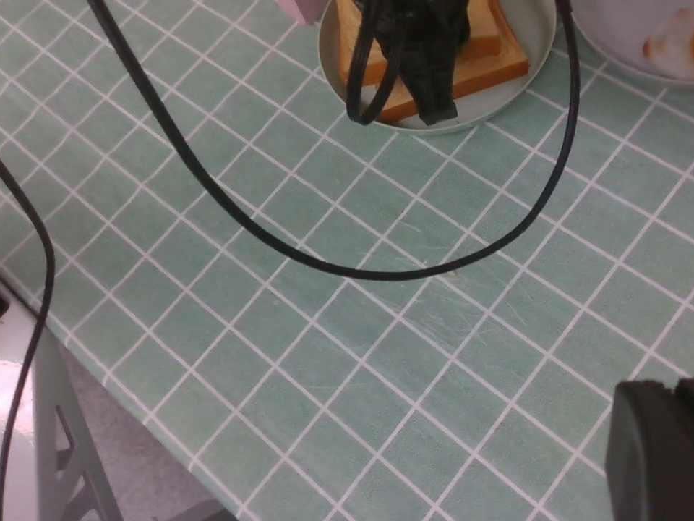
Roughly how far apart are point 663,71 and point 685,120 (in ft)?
0.13

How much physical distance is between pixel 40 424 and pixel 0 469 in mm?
40

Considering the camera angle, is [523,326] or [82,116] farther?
[82,116]

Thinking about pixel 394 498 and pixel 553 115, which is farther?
pixel 553 115

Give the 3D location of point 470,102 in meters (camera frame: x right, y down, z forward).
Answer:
(0.095, -0.122, 0.501)

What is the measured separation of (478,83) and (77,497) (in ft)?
1.60

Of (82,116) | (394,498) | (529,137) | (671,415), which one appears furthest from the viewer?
(82,116)

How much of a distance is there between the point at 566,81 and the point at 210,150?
29.1 cm

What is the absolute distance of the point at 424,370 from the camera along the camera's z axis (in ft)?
1.43

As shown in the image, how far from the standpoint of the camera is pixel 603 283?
42.4 centimetres

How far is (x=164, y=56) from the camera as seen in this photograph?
0.61 metres

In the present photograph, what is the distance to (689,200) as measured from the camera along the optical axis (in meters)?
0.43

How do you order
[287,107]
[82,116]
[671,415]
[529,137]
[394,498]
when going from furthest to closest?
[82,116]
[287,107]
[529,137]
[394,498]
[671,415]

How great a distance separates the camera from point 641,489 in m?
0.08

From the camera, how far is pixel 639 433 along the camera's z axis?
0.09 meters

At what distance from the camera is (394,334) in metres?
0.45

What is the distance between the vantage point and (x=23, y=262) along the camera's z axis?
0.57 meters

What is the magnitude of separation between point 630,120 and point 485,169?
10.9 centimetres

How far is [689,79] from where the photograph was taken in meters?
0.45

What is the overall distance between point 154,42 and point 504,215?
1.214ft

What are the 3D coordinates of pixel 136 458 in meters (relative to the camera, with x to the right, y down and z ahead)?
(-0.405, 0.385, 1.312)

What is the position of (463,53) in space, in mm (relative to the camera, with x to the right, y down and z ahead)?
(88, -156, 493)
